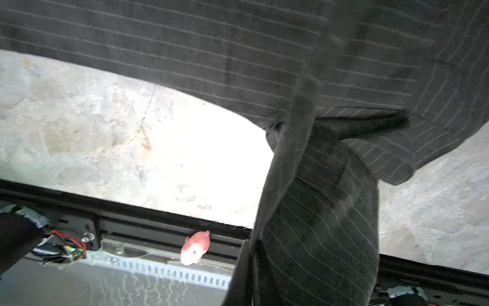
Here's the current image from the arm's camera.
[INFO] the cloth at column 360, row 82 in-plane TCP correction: right by 11.0 cm; up by 6.8 cm
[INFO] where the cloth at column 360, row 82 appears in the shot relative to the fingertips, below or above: above
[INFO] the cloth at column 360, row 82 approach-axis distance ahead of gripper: 11.6 cm
